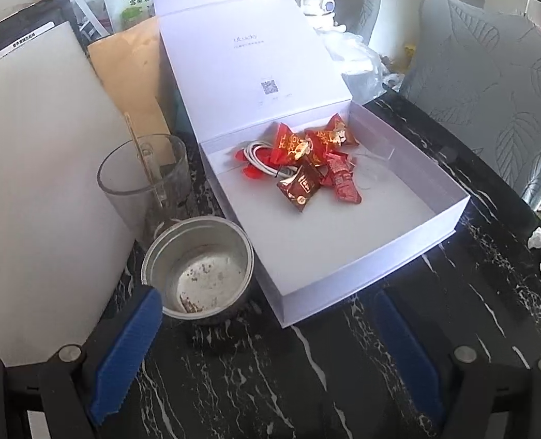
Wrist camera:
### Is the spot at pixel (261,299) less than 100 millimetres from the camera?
No.

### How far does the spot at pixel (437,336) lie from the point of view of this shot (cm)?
7.8

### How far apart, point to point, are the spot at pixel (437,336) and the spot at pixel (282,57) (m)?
0.412

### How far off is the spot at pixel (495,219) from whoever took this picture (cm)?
32.8

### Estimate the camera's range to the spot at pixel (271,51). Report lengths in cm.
39.6

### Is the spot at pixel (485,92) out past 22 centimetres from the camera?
Yes.

